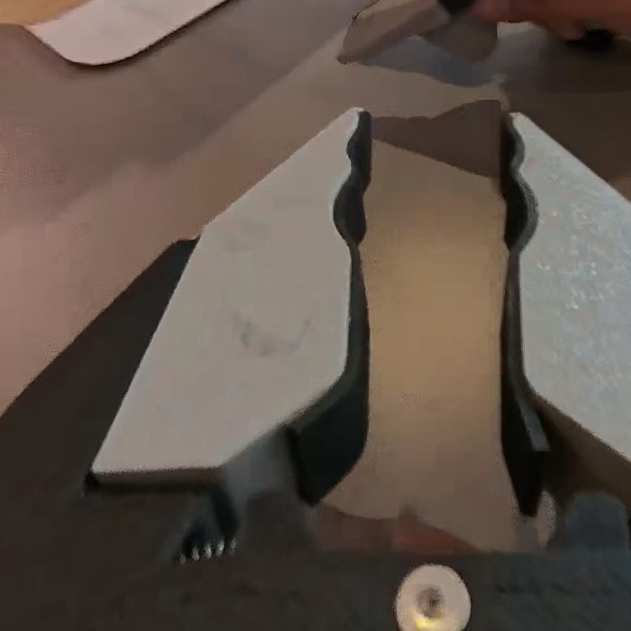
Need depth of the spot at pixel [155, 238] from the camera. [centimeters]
30.3 cm
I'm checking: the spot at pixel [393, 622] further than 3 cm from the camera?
yes
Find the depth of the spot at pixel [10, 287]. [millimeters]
306 mm
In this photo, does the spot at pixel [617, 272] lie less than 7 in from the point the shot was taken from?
yes
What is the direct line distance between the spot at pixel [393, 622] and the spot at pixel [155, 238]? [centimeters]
26.7 cm
